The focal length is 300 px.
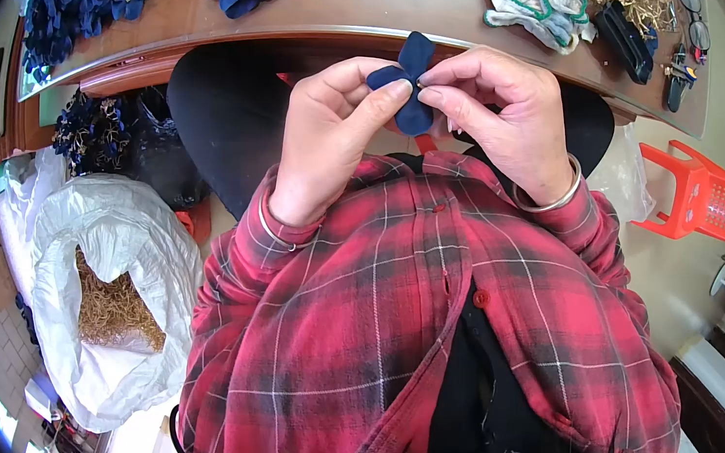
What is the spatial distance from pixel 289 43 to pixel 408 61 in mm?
263

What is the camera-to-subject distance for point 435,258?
174mm

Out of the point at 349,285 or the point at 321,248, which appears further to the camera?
the point at 321,248

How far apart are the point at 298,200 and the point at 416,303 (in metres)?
0.104

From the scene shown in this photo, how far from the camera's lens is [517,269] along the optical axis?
0.167 m

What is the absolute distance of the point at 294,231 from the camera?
0.742 ft

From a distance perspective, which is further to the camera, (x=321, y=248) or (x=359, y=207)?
(x=359, y=207)

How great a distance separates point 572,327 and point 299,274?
195 mm

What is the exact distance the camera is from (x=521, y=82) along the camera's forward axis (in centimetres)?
14.1

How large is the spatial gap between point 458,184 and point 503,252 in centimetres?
11.8

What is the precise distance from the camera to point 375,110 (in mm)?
181

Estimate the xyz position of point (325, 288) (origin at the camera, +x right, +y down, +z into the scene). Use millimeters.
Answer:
(-24, 39, 187)

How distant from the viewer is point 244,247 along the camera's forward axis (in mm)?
246

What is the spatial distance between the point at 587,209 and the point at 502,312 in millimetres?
130

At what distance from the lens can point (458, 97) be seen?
175 mm

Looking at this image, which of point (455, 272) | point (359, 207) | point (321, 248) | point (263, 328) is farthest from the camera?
point (359, 207)

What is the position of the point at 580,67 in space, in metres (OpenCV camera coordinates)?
(0.239, -0.182, 0.238)

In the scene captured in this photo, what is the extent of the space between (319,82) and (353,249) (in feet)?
0.382

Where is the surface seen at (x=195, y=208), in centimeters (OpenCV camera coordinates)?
(-45.2, -4.2, 71.8)

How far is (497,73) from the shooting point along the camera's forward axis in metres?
0.147

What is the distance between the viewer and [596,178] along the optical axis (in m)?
0.586

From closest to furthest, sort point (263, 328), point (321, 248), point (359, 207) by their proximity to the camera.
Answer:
point (263, 328) → point (321, 248) → point (359, 207)

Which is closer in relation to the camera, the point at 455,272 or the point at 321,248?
the point at 455,272
